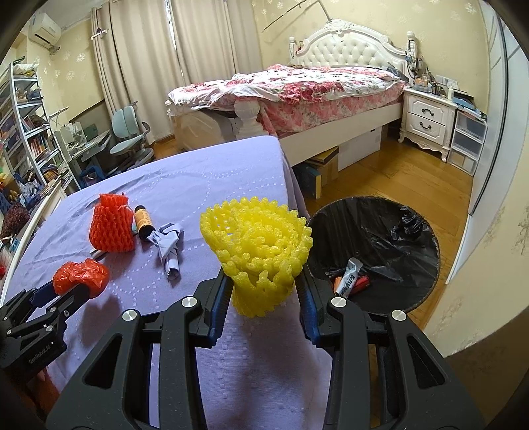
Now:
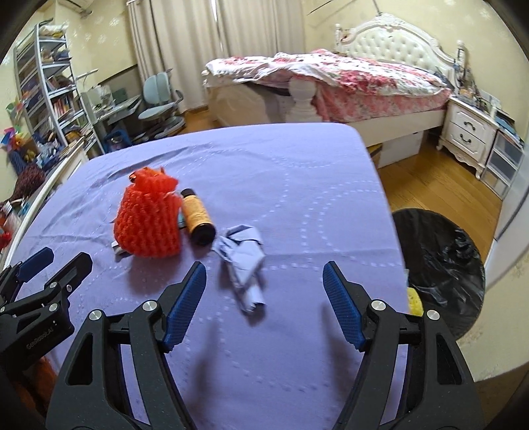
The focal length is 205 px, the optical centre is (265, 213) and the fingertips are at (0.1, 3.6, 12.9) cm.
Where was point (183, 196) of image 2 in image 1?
[134, 210]
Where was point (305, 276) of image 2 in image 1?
[208, 250]
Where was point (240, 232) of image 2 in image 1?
[168, 227]
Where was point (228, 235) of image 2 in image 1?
[161, 230]
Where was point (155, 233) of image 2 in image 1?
[114, 234]
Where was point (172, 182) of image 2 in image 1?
[123, 199]
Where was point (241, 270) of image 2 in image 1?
[162, 248]
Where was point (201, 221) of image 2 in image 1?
[144, 223]
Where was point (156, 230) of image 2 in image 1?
[115, 232]
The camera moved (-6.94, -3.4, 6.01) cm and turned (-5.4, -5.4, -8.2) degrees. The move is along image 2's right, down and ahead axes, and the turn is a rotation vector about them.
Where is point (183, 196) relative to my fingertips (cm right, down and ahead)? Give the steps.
Match in image 1: (134, 210)
Lens distortion: too large to triangulate
Depth by eye ≈ 20.0 cm
Right of the camera ≈ -8.5 cm
Down from the camera ≈ -1.7 cm
From the fingertips = (right, down, depth) − fingertips = (-8.5, -1.7, 20.0) − (0.1, 3.6, 12.9) = (-8.6, -5.3, 7.1) cm
Between the fingers? no
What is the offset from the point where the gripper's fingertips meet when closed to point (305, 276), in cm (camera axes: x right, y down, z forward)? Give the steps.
Match in image 1: (208, 250)
Lens distortion: too large to triangulate
Depth by eye ≈ 14.1 cm
Right of the camera ≈ 2.9 cm
Down from the camera ≈ 4.5 cm
From the fingertips = (right, down, depth) − fingertips = (2.9, 4.5, 14.1) − (0.1, 3.6, 12.9) = (2.8, 0.9, 1.2) cm
Between the fingers? maybe
